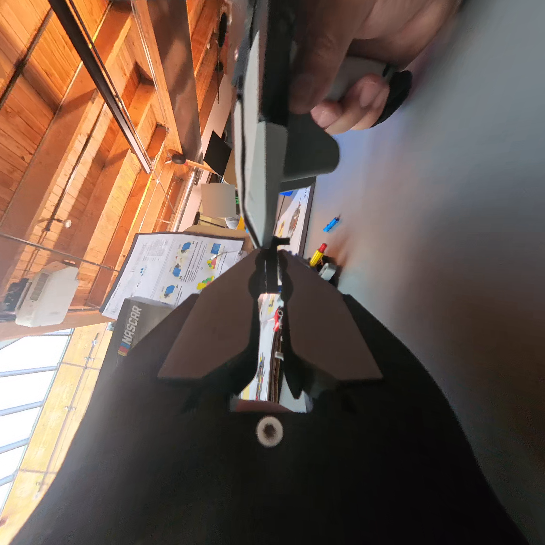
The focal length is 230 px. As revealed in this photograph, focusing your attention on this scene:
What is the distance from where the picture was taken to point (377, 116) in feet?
0.53

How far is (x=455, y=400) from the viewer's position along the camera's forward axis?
0.269 feet

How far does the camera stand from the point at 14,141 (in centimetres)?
261.0

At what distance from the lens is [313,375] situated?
0.220 feet

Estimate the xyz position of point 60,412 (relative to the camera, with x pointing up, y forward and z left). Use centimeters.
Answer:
(-305.0, 497.9, 462.0)

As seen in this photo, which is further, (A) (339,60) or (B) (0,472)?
(B) (0,472)

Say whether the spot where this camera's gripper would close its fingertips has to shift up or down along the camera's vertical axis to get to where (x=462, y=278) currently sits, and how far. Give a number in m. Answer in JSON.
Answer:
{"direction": "down", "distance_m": 0.018}

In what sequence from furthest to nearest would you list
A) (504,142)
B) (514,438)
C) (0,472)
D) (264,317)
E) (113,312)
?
(0,472), (113,312), (264,317), (504,142), (514,438)

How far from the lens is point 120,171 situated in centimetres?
438.0

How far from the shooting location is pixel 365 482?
43 mm

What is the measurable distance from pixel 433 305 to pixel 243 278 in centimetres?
8.5

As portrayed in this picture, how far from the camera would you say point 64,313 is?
2.84 metres

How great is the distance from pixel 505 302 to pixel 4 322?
12.662 feet

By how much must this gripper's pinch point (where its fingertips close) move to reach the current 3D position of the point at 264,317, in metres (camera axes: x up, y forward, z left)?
(-0.096, 0.259, 0.014)

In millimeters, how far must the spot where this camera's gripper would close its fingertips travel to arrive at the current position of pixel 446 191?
98

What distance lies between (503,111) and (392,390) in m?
0.12

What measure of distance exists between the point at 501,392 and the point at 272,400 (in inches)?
8.35

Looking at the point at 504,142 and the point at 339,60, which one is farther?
the point at 339,60

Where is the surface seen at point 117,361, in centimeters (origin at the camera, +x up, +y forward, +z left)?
(-16.6, 42.9, 29.0)

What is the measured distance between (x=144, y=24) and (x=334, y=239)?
5390 mm

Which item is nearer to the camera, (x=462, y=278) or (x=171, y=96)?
(x=462, y=278)

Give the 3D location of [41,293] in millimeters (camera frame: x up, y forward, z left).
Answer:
(-228, 2500, 2522)

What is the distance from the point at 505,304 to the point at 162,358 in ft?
0.37

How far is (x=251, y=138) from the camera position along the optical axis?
0.396ft

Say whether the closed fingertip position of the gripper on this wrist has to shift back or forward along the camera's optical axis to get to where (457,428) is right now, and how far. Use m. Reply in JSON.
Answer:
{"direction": "back", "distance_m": 0.098}

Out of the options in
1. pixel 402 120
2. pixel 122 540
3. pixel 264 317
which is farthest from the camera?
pixel 264 317

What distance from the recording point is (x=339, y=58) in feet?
0.40
